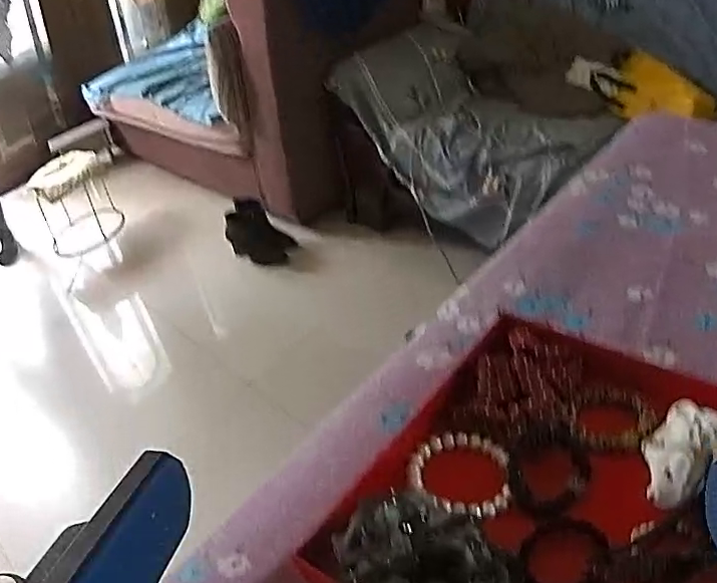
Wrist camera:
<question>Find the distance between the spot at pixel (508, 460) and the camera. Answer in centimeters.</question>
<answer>It's 36.1 cm away.</answer>
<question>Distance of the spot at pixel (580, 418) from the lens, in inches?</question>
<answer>It's 15.4 in away.</answer>
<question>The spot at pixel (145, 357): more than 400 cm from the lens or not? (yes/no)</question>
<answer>No.</answer>
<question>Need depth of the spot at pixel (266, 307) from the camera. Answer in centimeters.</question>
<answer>That's 183.2 cm.</answer>
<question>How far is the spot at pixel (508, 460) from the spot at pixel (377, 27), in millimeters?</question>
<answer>1772 mm</answer>
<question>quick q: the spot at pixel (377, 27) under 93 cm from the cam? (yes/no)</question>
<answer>No.</answer>
